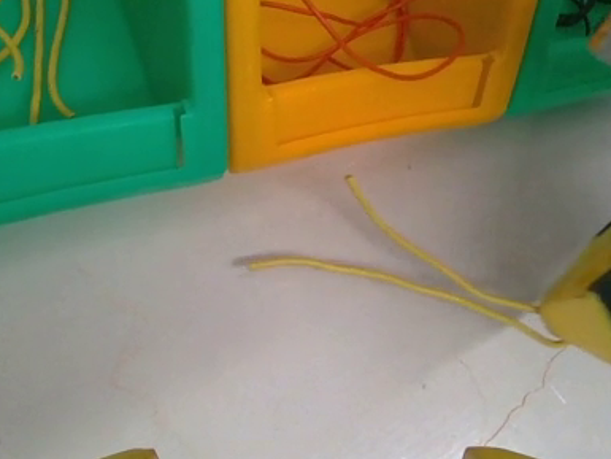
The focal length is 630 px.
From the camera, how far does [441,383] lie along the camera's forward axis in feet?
0.816

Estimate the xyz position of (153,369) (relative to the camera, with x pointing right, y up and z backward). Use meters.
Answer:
(-0.052, -0.048, -0.212)

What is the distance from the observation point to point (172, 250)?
0.225 meters

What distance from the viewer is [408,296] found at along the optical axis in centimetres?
25.4

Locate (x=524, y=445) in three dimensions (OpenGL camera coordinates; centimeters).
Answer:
(9.0, -8.9, -25.4)

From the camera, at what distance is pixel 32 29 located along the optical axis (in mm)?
227

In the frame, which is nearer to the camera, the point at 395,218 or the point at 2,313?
the point at 2,313

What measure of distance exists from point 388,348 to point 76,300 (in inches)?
4.62

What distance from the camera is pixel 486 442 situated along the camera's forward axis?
0.248m

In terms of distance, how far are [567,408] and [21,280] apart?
224mm

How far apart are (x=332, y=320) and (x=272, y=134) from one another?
0.077 metres

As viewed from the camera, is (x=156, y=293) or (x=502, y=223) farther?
(x=502, y=223)

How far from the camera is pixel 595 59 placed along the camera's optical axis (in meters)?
0.264

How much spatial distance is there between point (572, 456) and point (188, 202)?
0.627ft

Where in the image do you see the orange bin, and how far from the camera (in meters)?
(380, 115), 0.227 meters

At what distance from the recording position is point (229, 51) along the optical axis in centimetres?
18.4

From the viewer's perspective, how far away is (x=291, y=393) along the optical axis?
226mm

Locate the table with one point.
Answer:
(110, 377)

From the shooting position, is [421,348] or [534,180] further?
[534,180]
